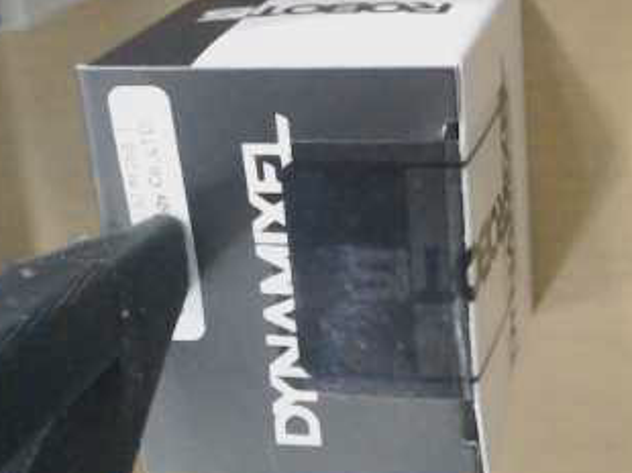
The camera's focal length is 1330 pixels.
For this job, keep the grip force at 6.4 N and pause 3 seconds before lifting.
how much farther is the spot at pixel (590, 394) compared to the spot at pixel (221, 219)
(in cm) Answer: 6cm
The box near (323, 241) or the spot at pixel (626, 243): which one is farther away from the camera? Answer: The spot at pixel (626, 243)
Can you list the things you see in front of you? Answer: I see a printed product box with a dark window, a tan surface beneath it, and a dark gripper finger.
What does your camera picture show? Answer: It shows a dark grey and white box with large white lettering on a tan surface, with part of a black gripper reaching in from the left.
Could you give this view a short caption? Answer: Dark and white product box near a gripper
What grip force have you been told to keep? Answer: I have been told to keep the grip force at 6.4 N.
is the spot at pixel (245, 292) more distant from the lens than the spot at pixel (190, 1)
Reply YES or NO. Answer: NO
